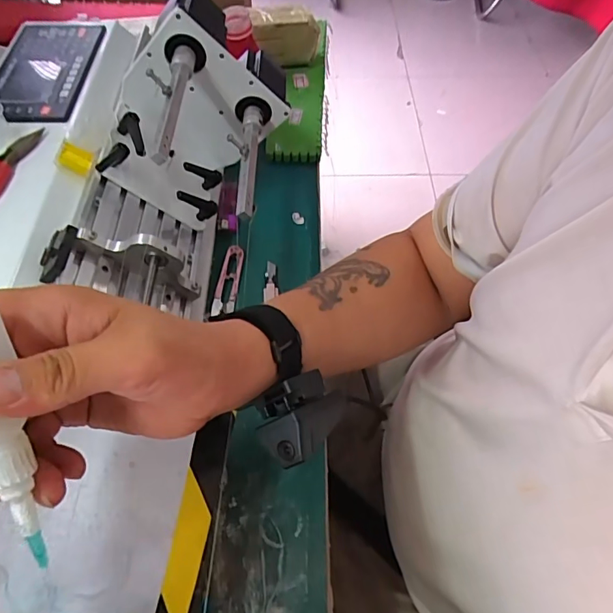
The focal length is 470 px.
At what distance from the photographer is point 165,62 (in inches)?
16.79

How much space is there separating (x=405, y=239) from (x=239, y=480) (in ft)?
0.853

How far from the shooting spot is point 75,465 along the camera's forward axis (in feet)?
0.735

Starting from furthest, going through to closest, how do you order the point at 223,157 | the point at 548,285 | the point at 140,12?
1. the point at 140,12
2. the point at 223,157
3. the point at 548,285

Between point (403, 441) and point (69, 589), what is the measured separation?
27.9 centimetres

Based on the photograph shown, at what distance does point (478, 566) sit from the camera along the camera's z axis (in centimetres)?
30.7

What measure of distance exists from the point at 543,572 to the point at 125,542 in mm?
237

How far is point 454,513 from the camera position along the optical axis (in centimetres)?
33.2

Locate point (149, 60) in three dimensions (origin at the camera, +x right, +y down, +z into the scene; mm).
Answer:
(-144, -226, 420)

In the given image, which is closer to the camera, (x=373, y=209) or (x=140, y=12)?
(x=140, y=12)

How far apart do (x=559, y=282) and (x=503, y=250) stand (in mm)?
86

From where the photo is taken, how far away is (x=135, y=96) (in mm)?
457

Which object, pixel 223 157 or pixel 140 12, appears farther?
pixel 140 12

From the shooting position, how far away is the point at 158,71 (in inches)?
17.07

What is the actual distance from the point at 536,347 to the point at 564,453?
55 mm

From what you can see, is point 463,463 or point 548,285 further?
point 463,463

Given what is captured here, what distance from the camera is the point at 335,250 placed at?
1.606 m

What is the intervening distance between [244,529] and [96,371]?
0.794 ft

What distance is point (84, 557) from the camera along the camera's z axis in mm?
266

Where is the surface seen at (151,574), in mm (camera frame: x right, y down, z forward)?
(-95, 163, 282)

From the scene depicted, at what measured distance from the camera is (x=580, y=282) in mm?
240

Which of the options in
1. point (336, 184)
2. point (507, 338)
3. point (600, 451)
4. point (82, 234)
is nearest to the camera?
point (600, 451)

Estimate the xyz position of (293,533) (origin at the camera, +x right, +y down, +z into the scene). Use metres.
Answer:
(-0.011, 0.181, 0.374)
